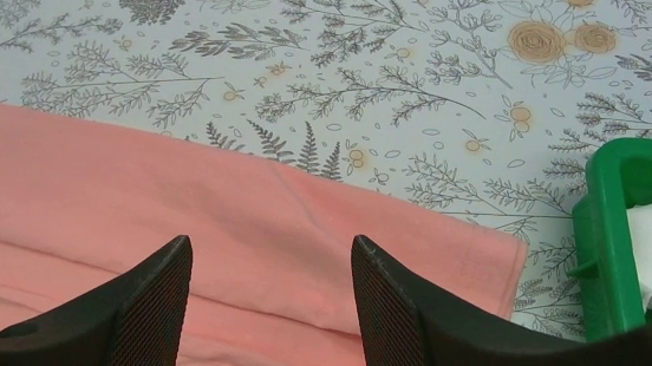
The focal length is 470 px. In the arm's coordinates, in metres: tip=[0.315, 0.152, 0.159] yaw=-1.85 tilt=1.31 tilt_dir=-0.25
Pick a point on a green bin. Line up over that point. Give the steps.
Green bin: at (619, 170)
Going straight down, the gripper lands at: (301, 318)
Gap right in the image: about 0.166 m
Gap up in the image: about 0.061 m
Image right, in the arm's axes = (cos(yaw), sin(yaw)) = (cos(-1.85), sin(-1.85)) = (-0.276, -0.961)
Image up, in the arm's axes = (-sin(yaw), cos(yaw)) = (0.961, -0.276)
Move = gap right * image right + gap up * image up = 0.166 * (-0.276, -0.961) + 0.061 * (0.961, -0.276) = (0.013, -0.176) m
New position = tip + move = (0.315, 0.152) + (0.013, -0.176) = (0.328, -0.024) m
Distance to move = sqrt(0.013^2 + (-0.176)^2) = 0.176 m
Lined up already (within 0.02 m)? 0.176 >= 0.02, so no
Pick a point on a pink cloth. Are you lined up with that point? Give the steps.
Pink cloth: at (26, 206)
Going straight down, the gripper lands at: (301, 318)
Gap right in the image: about -0.190 m
Gap up in the image: about 0.079 m
Image right, in the arm's axes = (cos(yaw), sin(yaw)) = (cos(-1.85), sin(-1.85)) = (-0.276, -0.961)
Image up, in the arm's axes = (-sin(yaw), cos(yaw)) = (0.961, -0.276)
Move = gap right * image right + gap up * image up = -0.190 * (-0.276, -0.961) + 0.079 * (0.961, -0.276) = (0.128, 0.161) m
New position = tip + move = (0.315, 0.152) + (0.128, 0.161) = (0.443, 0.313) m
Distance to move = sqrt(0.128^2 + 0.161^2) = 0.206 m
Lined up (within 0.02 m)? 0.206 >= 0.02, so no
